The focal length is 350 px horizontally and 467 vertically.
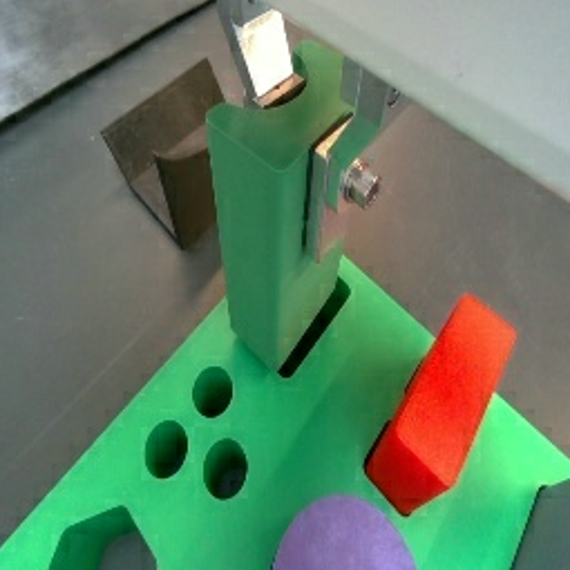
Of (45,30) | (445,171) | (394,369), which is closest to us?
(394,369)

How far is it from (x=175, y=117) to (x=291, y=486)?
10.88 inches

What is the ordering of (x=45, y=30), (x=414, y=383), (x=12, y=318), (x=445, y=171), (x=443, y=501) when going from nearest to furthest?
(x=414, y=383), (x=443, y=501), (x=12, y=318), (x=445, y=171), (x=45, y=30)

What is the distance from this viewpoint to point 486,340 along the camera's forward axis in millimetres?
149

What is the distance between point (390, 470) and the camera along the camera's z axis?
5.96 inches

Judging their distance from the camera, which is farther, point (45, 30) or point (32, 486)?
point (45, 30)

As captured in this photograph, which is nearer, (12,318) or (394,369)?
(394,369)

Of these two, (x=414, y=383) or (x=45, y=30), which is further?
(x=45, y=30)

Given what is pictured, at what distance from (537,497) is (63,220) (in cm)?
36.6

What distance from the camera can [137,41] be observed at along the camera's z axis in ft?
1.363

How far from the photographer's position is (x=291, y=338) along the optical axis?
0.604 ft

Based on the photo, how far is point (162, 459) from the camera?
7.72 inches

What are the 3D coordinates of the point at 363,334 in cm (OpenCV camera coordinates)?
(4.6, 2.2, 20.6)

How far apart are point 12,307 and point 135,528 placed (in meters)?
0.171

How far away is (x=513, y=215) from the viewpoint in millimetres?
314

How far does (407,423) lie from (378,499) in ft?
0.166

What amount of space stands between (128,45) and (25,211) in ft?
0.646

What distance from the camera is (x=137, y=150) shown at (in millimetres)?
316

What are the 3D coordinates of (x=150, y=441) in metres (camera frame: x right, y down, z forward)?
(-0.070, 0.062, 0.181)

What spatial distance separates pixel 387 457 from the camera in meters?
0.146

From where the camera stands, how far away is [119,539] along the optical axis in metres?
0.198

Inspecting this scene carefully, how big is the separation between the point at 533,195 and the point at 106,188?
1.298 feet

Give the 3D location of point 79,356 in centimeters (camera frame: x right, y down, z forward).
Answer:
(-15.0, 3.9, 25.0)
